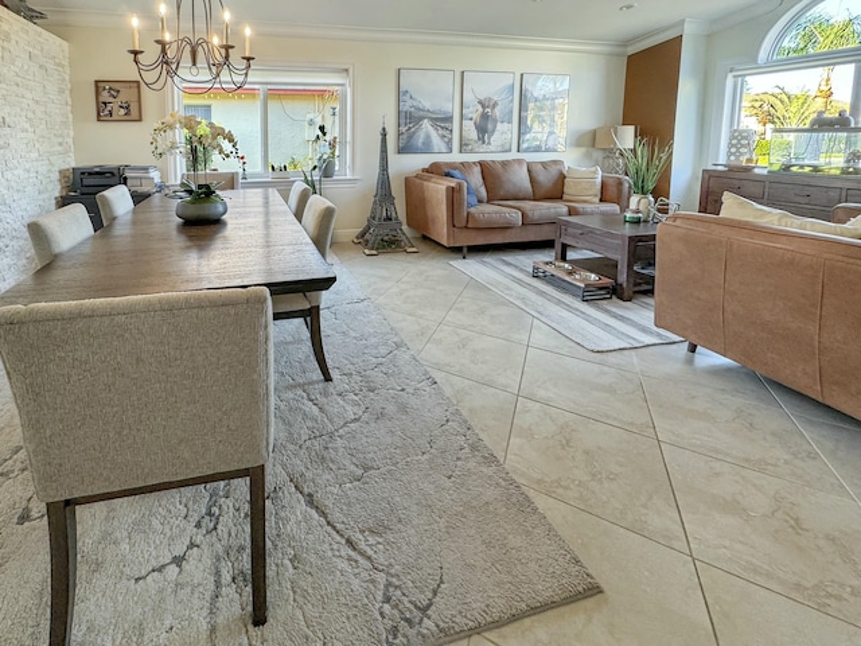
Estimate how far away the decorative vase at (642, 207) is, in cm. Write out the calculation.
Edge pixels: (627, 210), (655, 210)
Actual size ≈ 22.4 cm
Apparent size = 655 − 627 = 28 px
Focal length ≈ 620 px
Distance from the camera = focal length × actual size / apparent size = 620 × 22.4 / 28 = 496.0 cm
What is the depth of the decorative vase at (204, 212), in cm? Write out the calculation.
Edge pixels: (175, 212), (227, 209)
Actual size ≈ 24.2 cm
Apparent size = √((227 − 175)² + (212 − 209)²) = 52 px
Distance from the camera = focal length × actual size / apparent size = 620 × 24.2 / 52 = 288.5 cm
